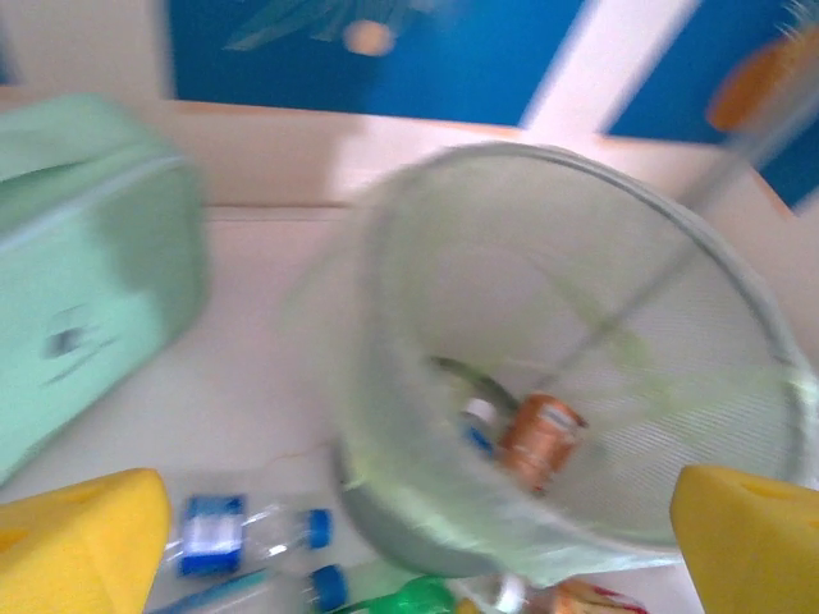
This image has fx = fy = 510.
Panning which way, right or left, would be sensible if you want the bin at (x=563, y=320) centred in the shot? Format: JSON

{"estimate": "right"}

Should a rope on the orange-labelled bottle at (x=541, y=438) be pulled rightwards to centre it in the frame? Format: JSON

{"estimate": "no"}

